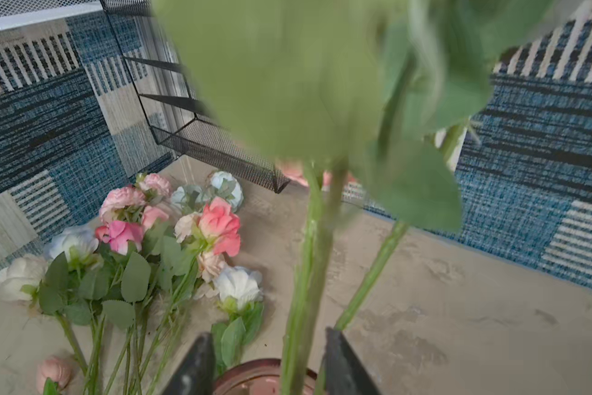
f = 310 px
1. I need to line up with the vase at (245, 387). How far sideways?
left by 1.2 centimetres
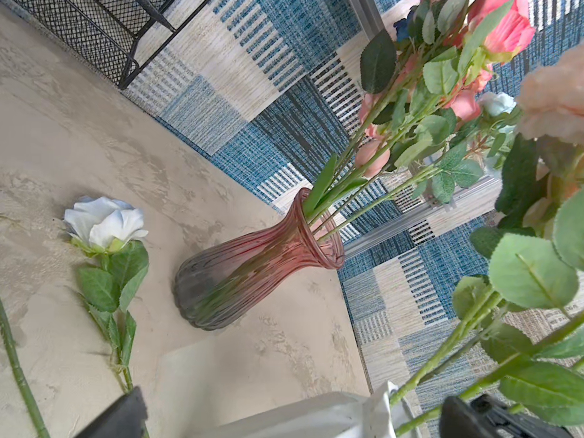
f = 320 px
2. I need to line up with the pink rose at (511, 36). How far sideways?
right by 22.0 centimetres
